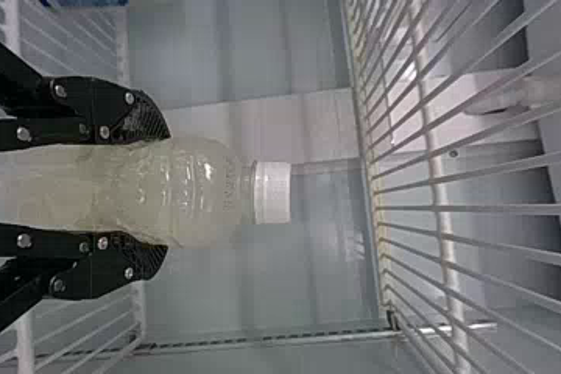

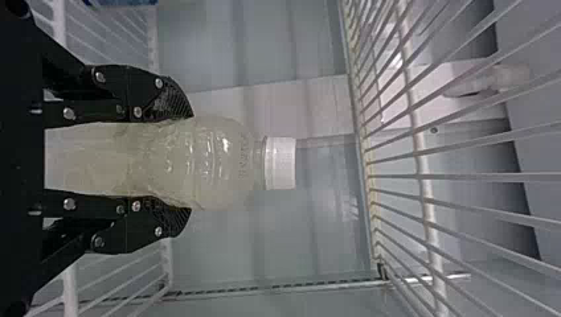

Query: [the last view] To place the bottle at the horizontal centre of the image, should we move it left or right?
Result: Right.
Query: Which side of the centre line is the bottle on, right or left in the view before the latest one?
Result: Left.
